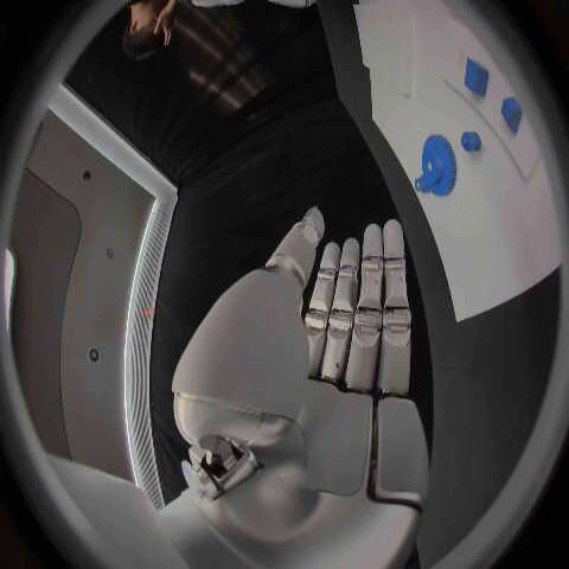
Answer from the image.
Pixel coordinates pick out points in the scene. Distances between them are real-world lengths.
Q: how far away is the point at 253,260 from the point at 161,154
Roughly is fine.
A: 149 cm
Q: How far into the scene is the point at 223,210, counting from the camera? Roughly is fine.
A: 101 cm
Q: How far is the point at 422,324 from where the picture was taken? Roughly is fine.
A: 40 cm
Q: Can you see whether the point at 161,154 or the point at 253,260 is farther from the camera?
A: the point at 161,154
